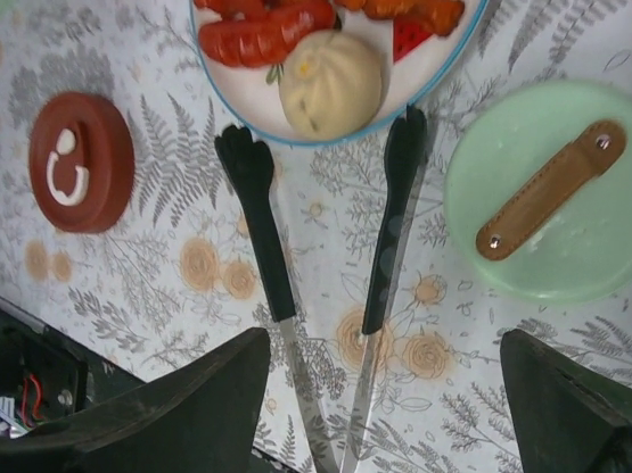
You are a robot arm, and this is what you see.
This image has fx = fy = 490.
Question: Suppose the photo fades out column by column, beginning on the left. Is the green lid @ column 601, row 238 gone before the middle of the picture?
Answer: No.

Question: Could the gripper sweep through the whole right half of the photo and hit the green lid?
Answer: Yes.

